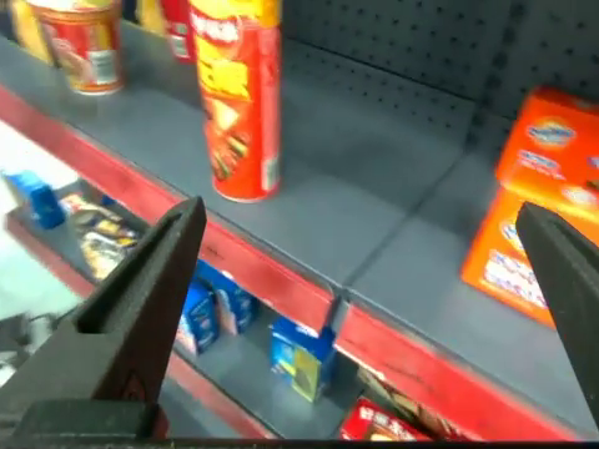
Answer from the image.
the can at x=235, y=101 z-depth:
0.342m.
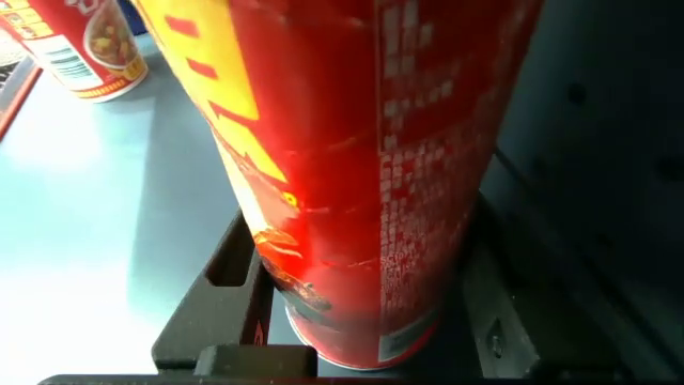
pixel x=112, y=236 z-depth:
0.205m.
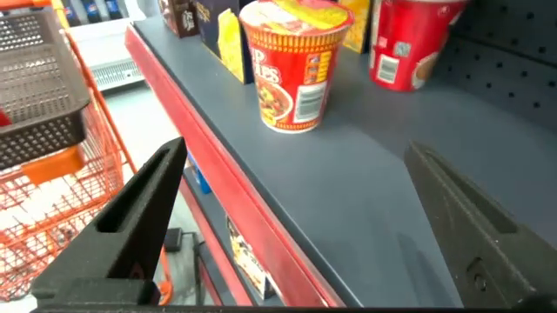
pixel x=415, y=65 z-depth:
0.332m.
